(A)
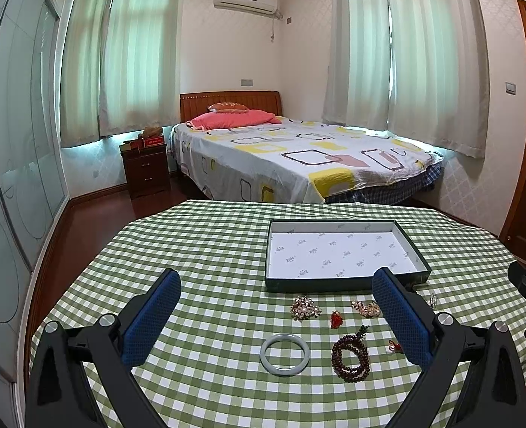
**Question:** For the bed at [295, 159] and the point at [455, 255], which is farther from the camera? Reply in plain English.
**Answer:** The bed at [295, 159] lies farther out.

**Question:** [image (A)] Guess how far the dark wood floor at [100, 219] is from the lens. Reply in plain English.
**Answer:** The depth is 169.2cm.

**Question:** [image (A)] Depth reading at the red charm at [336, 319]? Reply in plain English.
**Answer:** It's about 32.5cm away.

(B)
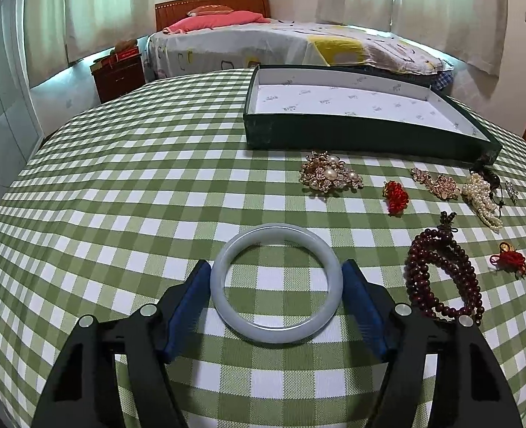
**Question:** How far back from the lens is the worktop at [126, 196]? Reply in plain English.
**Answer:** Depth: 17.4cm.

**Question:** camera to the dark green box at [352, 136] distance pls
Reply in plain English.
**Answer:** Estimated at 19.3cm.

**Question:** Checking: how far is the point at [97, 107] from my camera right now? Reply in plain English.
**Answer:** Its depth is about 36.6cm.

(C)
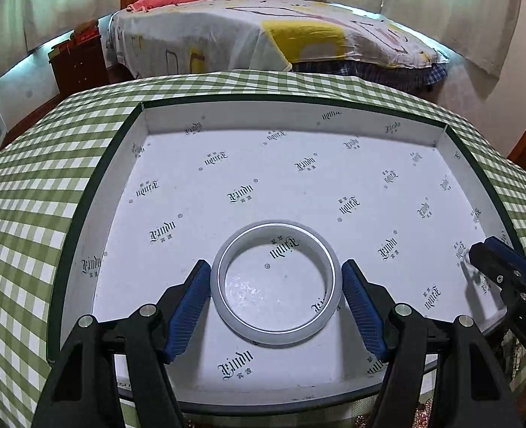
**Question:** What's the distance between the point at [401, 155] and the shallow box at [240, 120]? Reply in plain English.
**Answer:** Close to 16.4cm.

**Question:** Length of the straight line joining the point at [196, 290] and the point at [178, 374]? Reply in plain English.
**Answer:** My estimate is 5.1cm.

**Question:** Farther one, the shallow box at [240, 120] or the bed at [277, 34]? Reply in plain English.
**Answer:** That would be the bed.

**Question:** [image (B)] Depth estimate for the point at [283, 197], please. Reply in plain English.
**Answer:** 16.6cm or so.

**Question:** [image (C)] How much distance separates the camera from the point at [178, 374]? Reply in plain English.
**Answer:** Around 9.3cm.

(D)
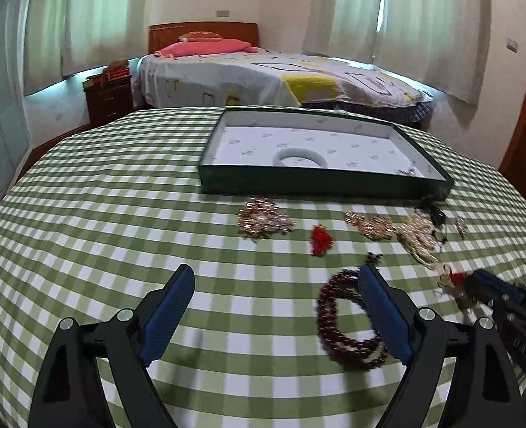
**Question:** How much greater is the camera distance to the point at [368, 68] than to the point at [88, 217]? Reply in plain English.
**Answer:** Depth difference is 130.4cm.

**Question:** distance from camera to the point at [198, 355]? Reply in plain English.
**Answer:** It's roughly 12.3cm from the lens.

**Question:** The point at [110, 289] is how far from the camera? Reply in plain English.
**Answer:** About 15.0cm from the camera.

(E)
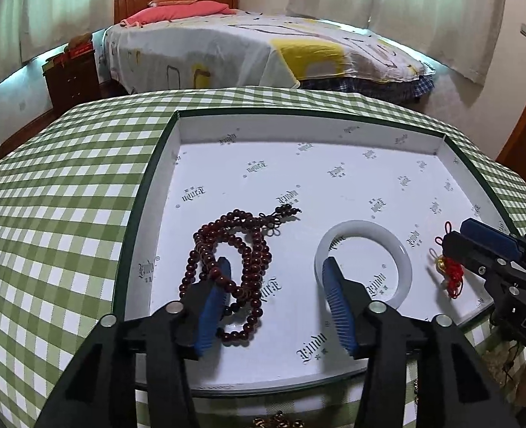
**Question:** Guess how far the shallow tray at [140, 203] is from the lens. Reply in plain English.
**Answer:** About 12.5cm from the camera.

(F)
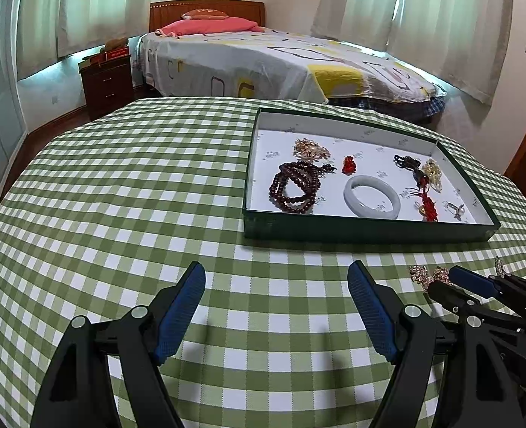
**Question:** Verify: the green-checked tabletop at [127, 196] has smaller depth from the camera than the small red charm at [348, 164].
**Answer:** yes

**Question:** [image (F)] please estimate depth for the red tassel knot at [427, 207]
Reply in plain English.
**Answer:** It's 22.8cm away.

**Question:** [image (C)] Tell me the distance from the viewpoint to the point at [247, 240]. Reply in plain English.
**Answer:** 13.9cm or so.

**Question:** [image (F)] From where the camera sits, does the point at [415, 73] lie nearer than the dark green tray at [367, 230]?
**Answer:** no

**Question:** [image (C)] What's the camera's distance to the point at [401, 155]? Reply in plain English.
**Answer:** Maybe 20.0cm.

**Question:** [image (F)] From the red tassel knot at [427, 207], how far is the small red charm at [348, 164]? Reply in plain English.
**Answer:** ~11.4cm

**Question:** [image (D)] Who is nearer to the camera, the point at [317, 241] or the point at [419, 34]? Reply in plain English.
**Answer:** The point at [317, 241] is in front.

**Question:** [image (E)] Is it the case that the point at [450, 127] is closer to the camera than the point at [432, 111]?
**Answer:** yes

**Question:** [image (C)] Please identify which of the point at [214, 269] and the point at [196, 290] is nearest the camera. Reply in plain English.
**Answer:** Going with the point at [196, 290].

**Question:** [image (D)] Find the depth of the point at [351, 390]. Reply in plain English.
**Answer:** Approximately 10.6cm.

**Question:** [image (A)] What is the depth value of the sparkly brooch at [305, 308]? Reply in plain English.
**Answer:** About 35.2cm.

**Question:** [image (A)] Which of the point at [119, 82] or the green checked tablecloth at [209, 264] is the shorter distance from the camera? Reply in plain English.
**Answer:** Pretty sure it's the green checked tablecloth at [209, 264].

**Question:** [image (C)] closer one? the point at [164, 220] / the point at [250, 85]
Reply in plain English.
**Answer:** The point at [164, 220] is closest.

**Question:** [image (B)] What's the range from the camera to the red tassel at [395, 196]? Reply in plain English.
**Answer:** Approximately 14.7cm.

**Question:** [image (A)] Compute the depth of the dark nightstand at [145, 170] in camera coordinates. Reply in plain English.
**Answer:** Around 201.4cm.

